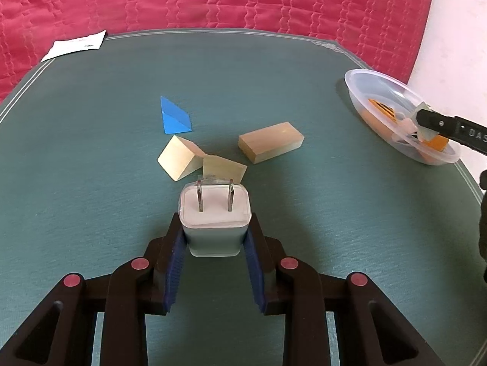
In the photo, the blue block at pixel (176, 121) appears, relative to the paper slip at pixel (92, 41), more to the right.
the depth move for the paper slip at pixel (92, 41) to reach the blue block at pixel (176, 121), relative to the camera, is closer
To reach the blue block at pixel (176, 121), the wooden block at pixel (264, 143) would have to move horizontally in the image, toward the left.
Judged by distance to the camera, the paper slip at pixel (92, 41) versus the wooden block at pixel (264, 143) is farther.
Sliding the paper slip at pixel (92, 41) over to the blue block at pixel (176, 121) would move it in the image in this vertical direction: down.
